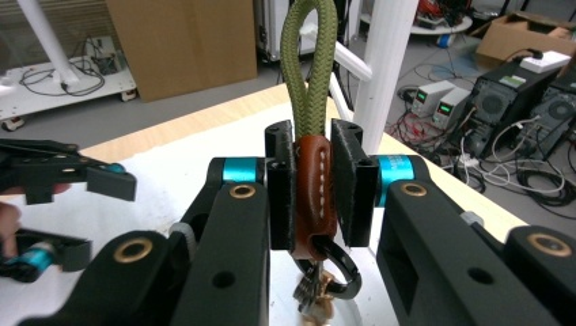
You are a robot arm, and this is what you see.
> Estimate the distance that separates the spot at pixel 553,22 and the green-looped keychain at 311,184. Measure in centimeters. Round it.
~277 cm
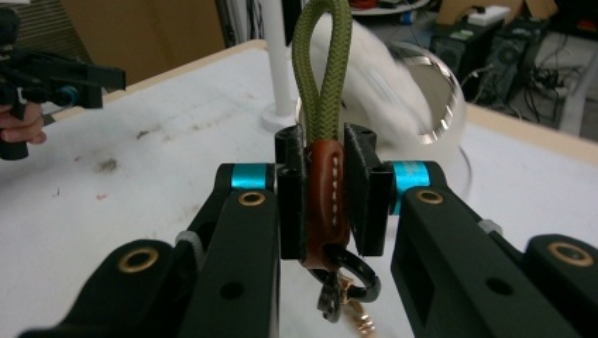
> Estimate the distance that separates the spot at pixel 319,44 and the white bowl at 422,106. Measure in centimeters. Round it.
~8 cm
